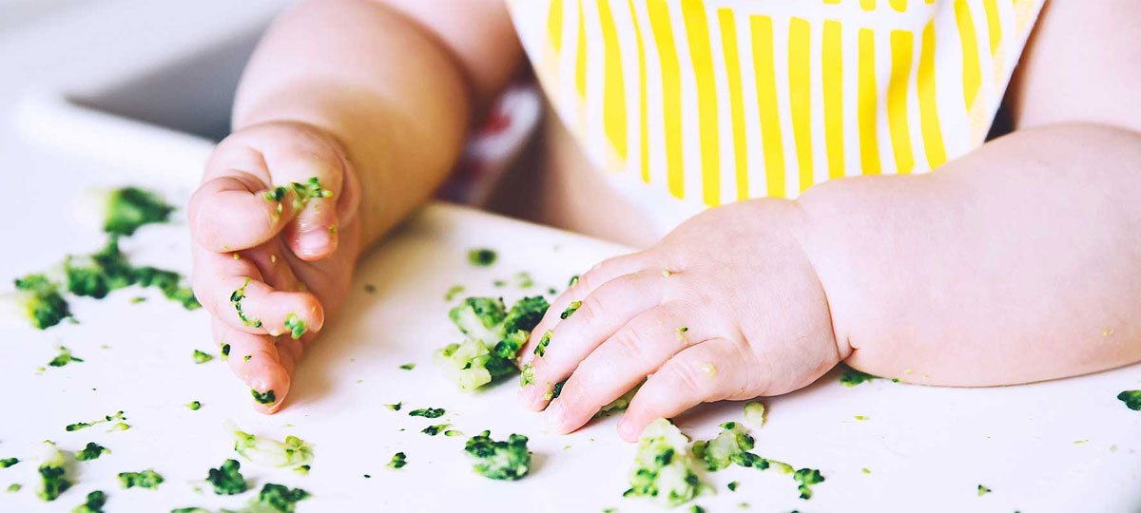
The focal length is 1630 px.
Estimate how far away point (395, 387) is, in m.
0.485
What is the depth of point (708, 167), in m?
0.620
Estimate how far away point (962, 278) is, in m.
0.475
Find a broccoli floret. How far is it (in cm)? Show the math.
Position in the image: (489, 338)
Opposite edges: (450, 372), (541, 296)
Size in pixels = sqrt((541 - 450)**2 + (372 - 296)**2) = 119 px
Real size ~ 3.6 cm
Distance = focal length * real size / size in pixels = 1630 * 3.6 / 119 = 49.3 cm
